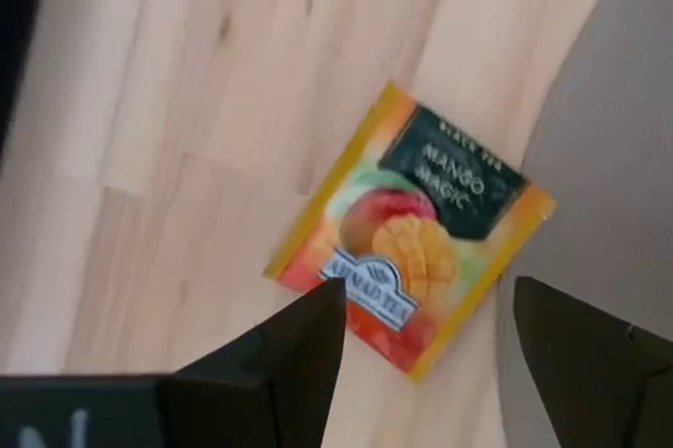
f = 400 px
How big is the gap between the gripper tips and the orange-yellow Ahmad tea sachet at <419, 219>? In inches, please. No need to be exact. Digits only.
1
